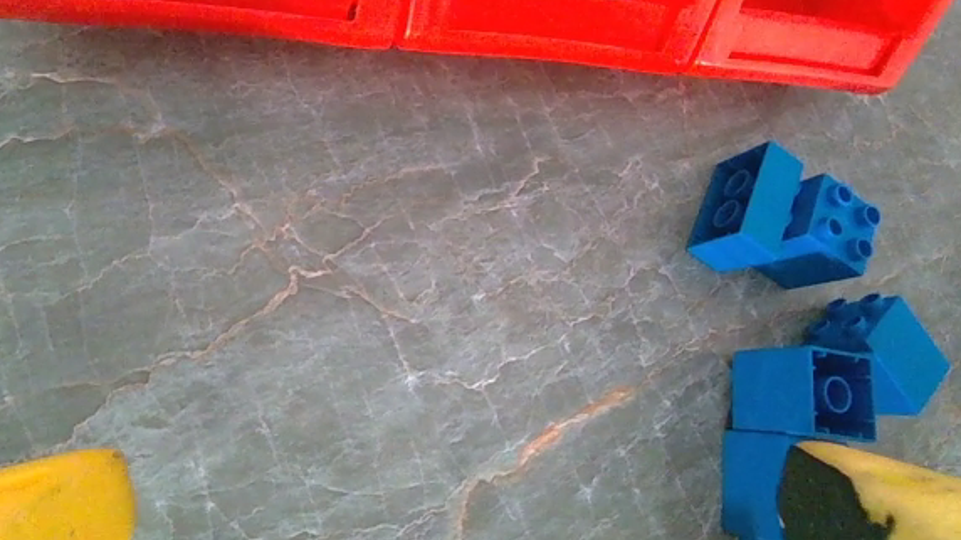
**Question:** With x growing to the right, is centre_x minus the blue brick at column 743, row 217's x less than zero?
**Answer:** yes

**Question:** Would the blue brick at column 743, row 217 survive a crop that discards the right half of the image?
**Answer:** no

